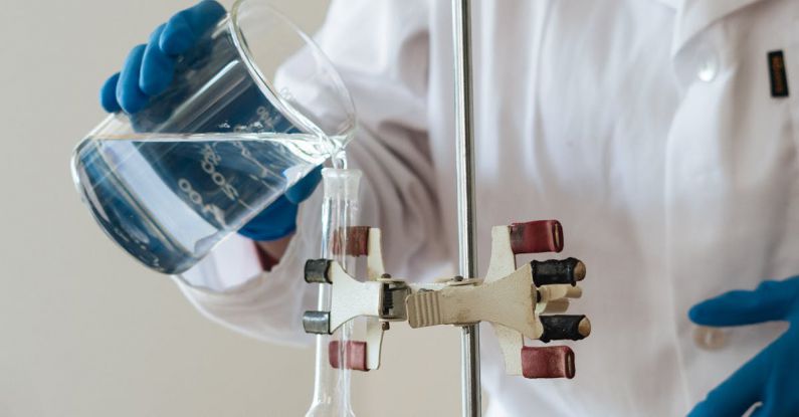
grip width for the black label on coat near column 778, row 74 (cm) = 1.0
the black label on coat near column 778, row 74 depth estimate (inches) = 33.1
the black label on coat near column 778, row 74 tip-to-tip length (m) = 0.029
